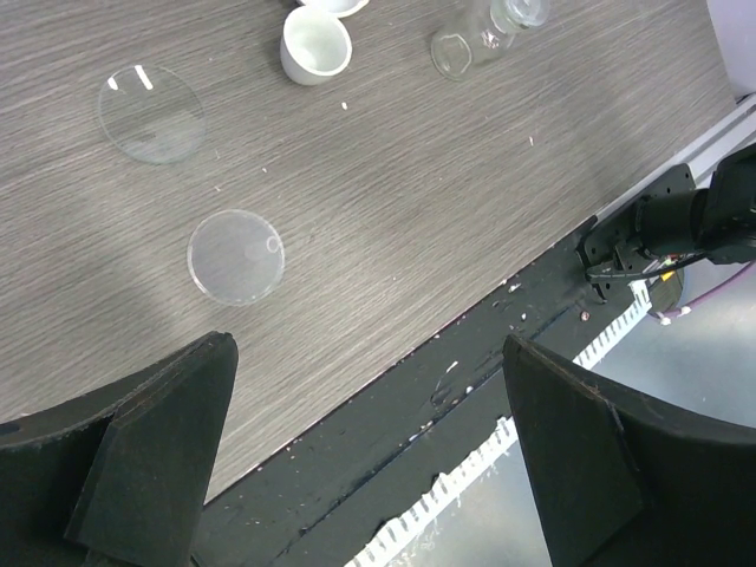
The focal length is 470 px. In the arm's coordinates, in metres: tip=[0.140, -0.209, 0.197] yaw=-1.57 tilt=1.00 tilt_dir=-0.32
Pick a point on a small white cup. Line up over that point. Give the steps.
Small white cup: at (315, 44)
Going straight down, the gripper lands at: (250, 324)
Gap right in the picture ≈ 0.035 m
Gap up in the picture ≈ 0.191 m
Picture right, in the arm's axes = (cos(yaw), sin(yaw)) = (cos(-1.57), sin(-1.57)) = (0.001, -1.000)
Picture up, in the arm's axes = (-sin(yaw), cos(yaw)) = (1.000, 0.001)
Move = gap right × picture right + gap up × picture up = 0.035 × (0.001, -1.000) + 0.191 × (1.000, 0.001) = (0.191, -0.035) m
Goal = tip + move = (0.140, -0.209) + (0.191, -0.035) = (0.331, -0.244) m
Length of the move = √(0.191² + (-0.035)²) = 0.194 m
Already lined up (within 0.02 m)? 0.194 ≥ 0.02, so no
